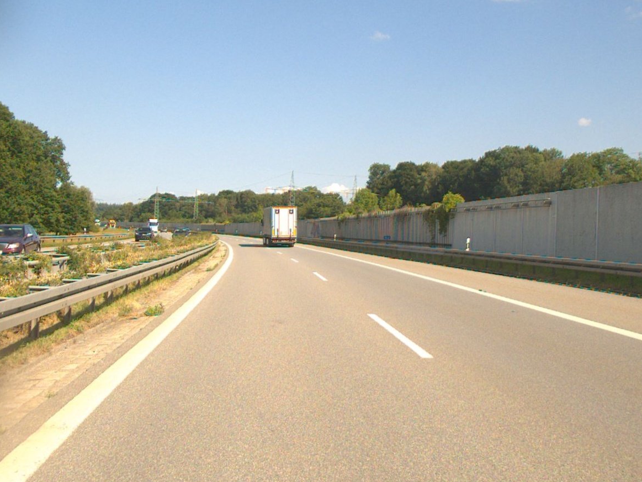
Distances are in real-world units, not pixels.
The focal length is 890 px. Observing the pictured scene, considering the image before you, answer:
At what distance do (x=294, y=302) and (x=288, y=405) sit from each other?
446 inches

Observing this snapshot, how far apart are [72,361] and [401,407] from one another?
184 inches

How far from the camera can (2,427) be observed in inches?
266

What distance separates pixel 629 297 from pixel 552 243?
14527 millimetres

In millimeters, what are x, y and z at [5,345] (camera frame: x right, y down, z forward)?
(-3847, 1210, 10760)

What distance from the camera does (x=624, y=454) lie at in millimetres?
6318

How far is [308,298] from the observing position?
20559 mm

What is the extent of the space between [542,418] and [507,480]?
1982mm

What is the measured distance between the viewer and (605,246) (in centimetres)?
3040

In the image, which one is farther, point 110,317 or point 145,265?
point 145,265

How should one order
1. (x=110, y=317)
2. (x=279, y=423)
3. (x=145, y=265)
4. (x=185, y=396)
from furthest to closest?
(x=145, y=265) > (x=110, y=317) > (x=185, y=396) > (x=279, y=423)

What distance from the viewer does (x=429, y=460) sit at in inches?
242

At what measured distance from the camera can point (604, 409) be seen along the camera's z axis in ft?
25.9

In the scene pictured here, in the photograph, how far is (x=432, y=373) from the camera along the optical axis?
9.83 m

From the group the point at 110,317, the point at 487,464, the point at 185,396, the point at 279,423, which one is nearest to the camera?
the point at 487,464

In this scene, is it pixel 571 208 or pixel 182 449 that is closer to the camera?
pixel 182 449

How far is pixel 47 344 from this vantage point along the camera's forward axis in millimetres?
11225

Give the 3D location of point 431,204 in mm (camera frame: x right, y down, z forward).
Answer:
(6824, -2138, 55072)

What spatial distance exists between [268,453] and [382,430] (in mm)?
1096

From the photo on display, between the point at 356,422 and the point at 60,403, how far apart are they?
272 cm

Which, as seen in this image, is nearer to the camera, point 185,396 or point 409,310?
point 185,396

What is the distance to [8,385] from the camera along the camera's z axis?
9.04m

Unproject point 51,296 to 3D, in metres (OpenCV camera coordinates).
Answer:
(-3.25, 0.64, 10.66)
